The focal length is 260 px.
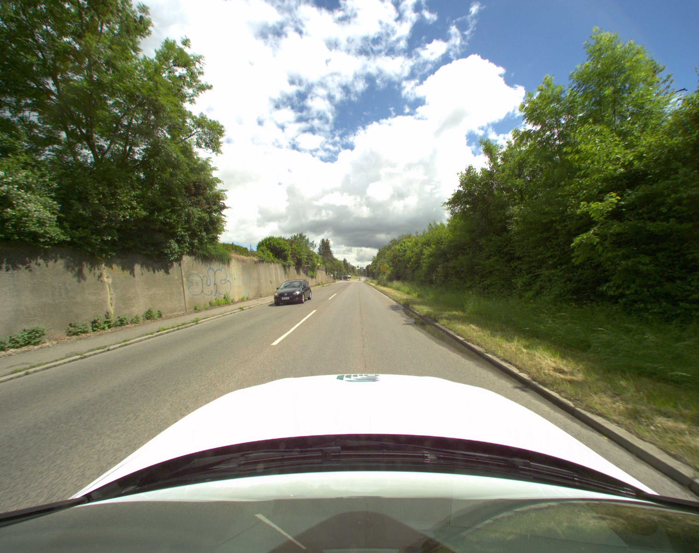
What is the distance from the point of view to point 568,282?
8070 millimetres

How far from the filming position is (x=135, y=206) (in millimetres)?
9452

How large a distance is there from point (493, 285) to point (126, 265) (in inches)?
613

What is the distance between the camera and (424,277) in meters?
23.9

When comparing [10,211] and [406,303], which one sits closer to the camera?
[10,211]

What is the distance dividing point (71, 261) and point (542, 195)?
1467 centimetres

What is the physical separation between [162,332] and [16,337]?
2.92 meters

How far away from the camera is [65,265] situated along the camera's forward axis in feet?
25.5

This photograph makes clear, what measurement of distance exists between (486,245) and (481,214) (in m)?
1.53

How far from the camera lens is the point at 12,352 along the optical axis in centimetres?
612

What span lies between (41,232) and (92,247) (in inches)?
70.3

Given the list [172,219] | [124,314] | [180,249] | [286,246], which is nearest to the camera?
[124,314]

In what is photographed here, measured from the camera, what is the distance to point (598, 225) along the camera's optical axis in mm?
6514

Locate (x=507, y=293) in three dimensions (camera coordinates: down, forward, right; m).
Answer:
(0.79, 11.13, 6.54)

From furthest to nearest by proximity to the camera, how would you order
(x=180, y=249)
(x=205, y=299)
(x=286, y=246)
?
1. (x=286, y=246)
2. (x=205, y=299)
3. (x=180, y=249)

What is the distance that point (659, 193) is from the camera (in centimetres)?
518

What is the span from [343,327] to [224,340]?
3243 millimetres

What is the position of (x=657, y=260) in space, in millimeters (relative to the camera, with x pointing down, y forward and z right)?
(-307, 5662, 6555)

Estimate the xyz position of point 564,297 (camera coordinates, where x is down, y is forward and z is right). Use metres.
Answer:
(0.62, 7.43, 5.98)

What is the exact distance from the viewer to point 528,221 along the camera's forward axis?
9.27m

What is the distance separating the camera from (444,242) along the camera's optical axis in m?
17.8

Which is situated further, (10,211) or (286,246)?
(286,246)

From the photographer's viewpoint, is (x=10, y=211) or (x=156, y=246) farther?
(x=156, y=246)
